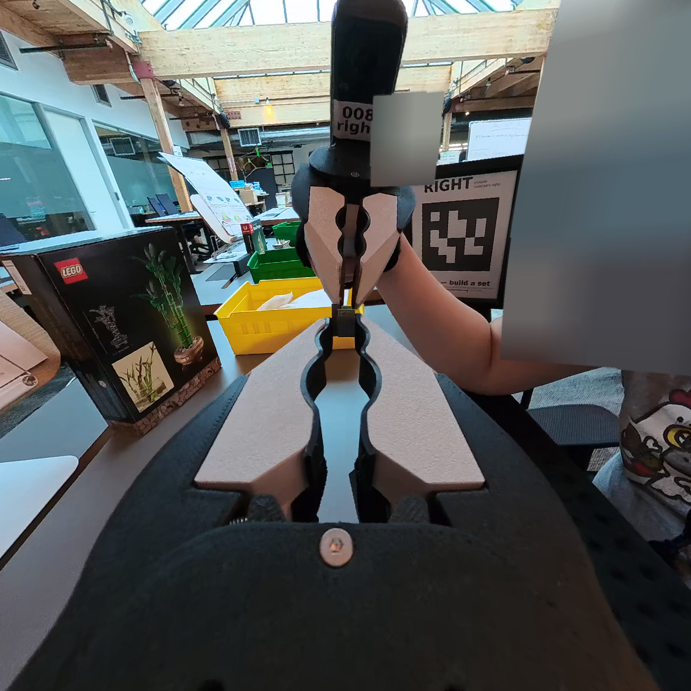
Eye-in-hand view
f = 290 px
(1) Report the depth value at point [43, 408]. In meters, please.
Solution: About 0.503 m
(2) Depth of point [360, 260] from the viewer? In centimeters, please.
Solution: About 16.9 cm
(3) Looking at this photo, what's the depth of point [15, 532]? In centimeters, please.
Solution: About 30.8 cm
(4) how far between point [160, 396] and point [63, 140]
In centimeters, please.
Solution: About 695.9 cm
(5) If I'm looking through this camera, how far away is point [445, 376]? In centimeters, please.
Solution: About 9.5 cm
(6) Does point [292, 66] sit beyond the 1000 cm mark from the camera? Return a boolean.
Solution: False
